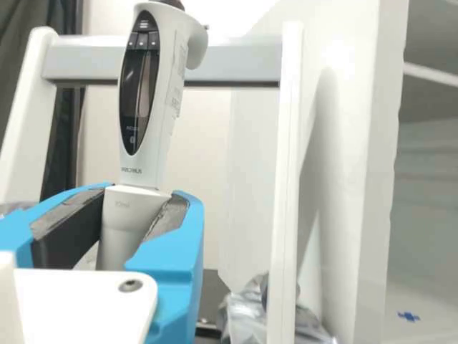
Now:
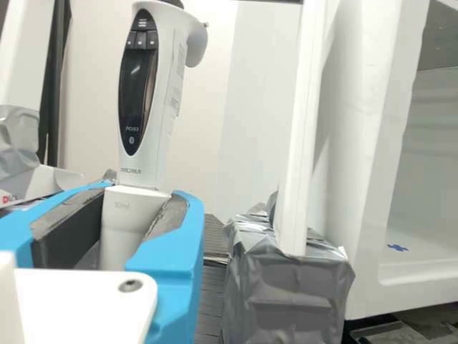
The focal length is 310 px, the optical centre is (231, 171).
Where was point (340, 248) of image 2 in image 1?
[334, 339]
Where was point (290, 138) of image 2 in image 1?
[273, 225]
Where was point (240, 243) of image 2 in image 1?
[228, 338]
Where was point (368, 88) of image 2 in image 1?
[349, 169]
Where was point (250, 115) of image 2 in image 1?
[248, 179]
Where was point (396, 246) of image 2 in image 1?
[407, 314]
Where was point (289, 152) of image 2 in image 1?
[272, 239]
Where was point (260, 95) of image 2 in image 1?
[256, 161]
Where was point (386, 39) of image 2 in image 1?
[361, 123]
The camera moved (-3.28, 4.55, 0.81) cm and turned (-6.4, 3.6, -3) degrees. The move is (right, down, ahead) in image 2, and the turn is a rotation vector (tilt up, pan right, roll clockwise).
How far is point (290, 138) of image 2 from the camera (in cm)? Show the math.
Same point in image 1: (273, 225)
Lens distortion: small
Corrected for the turn = (273, 225) rotated by (6.4, -3.6, 3) degrees = (251, 191)
Disparity in y = 191 − 138 = 53 px
Pixels from centre = 191 − 171 = 20 px
Depth = (focal length × move down − pixels from centre × move ahead) ÷ disparity = (310 × 4.55 − 20 × 0.81) ÷ 53 = (1410.5 − 16.2) ÷ 53 = 1394.3 ÷ 53 = 26.3 cm
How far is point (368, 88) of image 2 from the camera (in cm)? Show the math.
Same point in image 1: (349, 169)
Lens distortion: small
Corrected for the turn = (349, 169) rotated by (6.4, -3.6, 3) degrees = (329, 140)
Disparity in y = 140 − 88 = 52 px
Pixels from centre = 140 − 171 = -31 px
Depth = (focal length × move down − pixels from centre × move ahead) ÷ disparity = (310 × 4.55 − (-31) × 0.81) ÷ 52 = (1410.5 − (-25.11)) ÷ 52 = 1435.61 ÷ 52 = 27.6 cm
